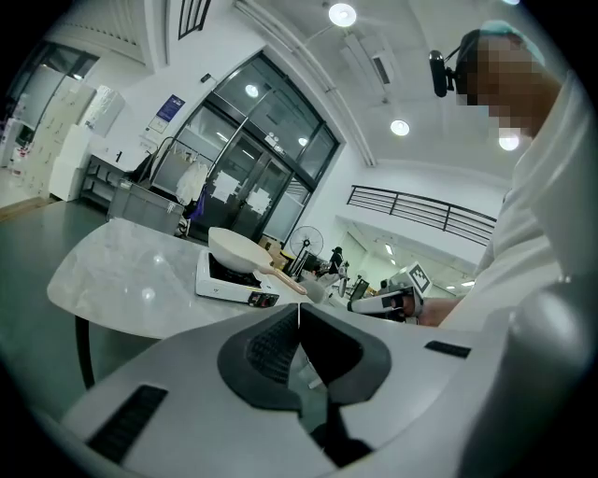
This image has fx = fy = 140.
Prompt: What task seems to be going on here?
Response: Someone seems to be doing a cooking-related task at a table using hand-held grippers.

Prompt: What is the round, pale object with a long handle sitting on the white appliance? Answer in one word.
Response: Pan

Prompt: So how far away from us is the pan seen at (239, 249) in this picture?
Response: 2.2 feet

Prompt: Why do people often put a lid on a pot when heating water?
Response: A lid keeps heat in, so the water boils sooner.

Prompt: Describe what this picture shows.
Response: A fisheye view past a gripper's dark jaws shows a table with cookware on a white burner, a person in a white top at the right, and a bright, high-ceilinged room with large dark-framed glass doors behind.

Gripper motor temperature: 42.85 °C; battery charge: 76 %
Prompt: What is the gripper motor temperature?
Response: 42.85 °C

